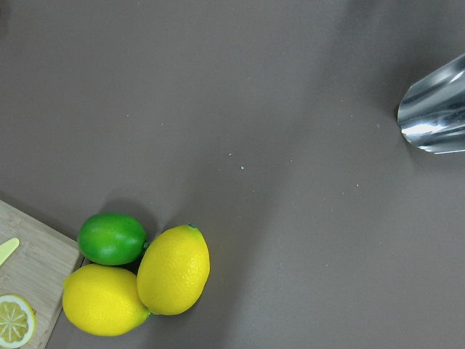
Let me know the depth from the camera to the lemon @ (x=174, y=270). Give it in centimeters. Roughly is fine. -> 31
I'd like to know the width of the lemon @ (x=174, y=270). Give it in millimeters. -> 66
